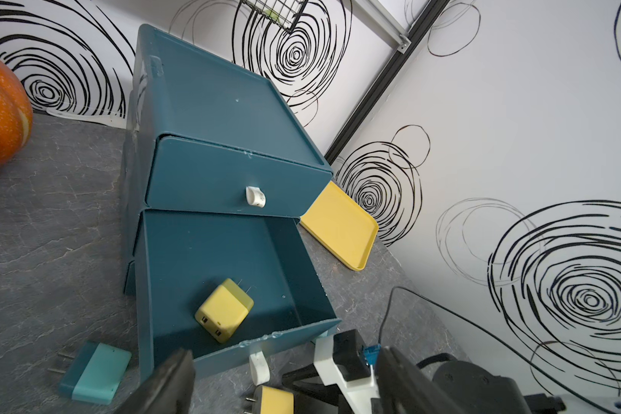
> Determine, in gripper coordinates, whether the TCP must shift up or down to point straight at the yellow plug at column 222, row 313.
down
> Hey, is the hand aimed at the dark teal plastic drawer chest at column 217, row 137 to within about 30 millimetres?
nope
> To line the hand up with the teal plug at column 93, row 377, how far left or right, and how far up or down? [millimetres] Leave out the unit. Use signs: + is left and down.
174, 140
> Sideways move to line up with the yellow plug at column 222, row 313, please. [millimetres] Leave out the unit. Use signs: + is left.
61
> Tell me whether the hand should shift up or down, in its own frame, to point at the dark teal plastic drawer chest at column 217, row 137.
up
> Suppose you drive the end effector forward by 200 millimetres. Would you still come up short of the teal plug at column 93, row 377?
nope
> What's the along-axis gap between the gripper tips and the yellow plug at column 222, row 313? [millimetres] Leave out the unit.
121
